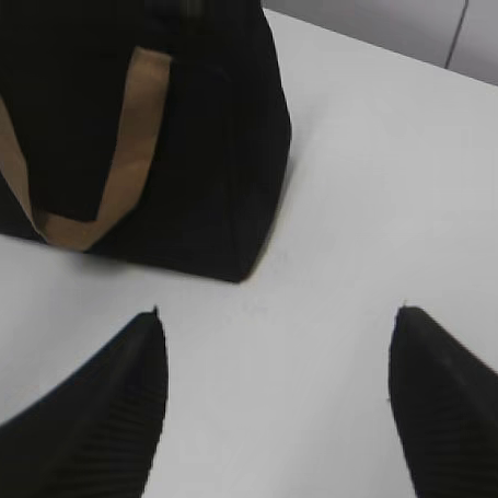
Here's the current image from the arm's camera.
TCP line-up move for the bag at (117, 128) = Left 9.6 centimeters and up 0.0 centimeters.
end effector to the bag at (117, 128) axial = 23.3 centimeters.
